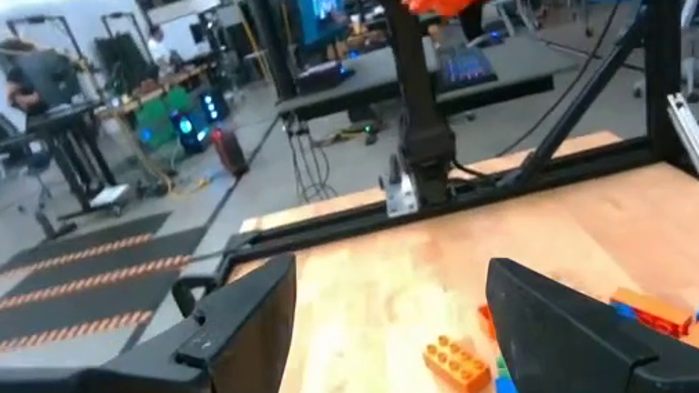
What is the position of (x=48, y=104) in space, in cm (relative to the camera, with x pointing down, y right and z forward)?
(-72.7, -236.6, 353.3)

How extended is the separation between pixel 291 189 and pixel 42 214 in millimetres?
2266

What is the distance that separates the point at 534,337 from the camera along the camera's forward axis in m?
0.085

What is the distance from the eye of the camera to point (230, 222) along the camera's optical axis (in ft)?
9.879

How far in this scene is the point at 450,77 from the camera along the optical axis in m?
1.276

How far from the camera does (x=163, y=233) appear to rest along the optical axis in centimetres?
317.3

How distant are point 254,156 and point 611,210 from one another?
3849 millimetres

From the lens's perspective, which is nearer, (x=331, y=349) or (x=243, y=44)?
(x=331, y=349)

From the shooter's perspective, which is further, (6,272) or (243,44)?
(243,44)

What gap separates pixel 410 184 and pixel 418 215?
6.5 centimetres

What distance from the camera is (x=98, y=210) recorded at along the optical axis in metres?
3.928

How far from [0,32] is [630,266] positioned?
542.4 cm

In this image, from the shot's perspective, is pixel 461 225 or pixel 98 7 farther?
pixel 98 7

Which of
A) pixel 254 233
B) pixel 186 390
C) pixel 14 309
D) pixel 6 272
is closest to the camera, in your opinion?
pixel 186 390

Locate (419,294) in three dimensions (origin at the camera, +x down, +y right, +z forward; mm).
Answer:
(124, 90, 566)

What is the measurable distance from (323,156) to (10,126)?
299.8 centimetres

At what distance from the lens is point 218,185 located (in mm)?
3796

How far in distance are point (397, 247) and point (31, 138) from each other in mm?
3874

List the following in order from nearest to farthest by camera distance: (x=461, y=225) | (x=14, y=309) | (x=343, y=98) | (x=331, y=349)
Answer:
(x=331, y=349)
(x=461, y=225)
(x=343, y=98)
(x=14, y=309)

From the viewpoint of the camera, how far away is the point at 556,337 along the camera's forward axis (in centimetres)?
7.8

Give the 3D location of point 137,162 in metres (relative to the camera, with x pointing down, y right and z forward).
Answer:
(-0.334, -2.060, 4.360)

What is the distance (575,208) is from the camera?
0.638 m

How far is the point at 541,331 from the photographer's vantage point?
0.272 feet
